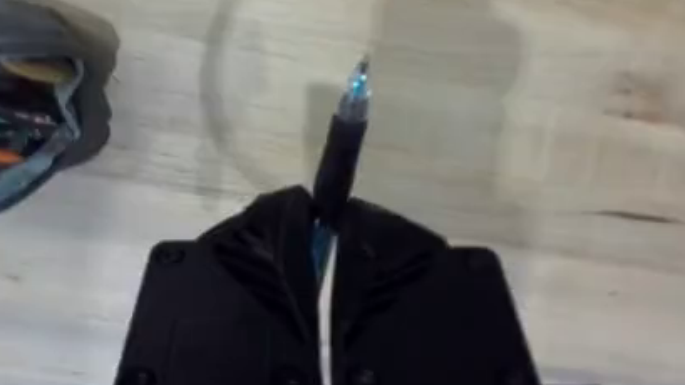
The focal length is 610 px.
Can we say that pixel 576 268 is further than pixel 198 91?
Yes

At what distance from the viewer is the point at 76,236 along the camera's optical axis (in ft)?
1.214

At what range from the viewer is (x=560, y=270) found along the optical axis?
15.51 inches

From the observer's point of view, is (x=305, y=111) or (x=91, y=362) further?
(x=91, y=362)

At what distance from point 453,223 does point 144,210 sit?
0.187 metres

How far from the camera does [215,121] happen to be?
1.152 feet

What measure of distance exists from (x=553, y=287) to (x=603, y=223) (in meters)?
0.051

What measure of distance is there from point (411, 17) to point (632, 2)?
0.123m

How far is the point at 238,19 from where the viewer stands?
33.3cm

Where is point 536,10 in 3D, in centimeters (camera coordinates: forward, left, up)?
(34.0, -10.7, 10.1)

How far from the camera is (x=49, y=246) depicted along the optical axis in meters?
0.371

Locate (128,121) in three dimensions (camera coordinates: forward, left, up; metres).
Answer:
(0.348, 0.124, 0.041)

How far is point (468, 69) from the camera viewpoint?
1.144ft

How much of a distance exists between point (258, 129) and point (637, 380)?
11.94 inches

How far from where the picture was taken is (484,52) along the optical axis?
0.346 meters

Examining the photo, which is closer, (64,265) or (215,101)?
(215,101)

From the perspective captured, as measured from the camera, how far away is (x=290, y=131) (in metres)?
0.355
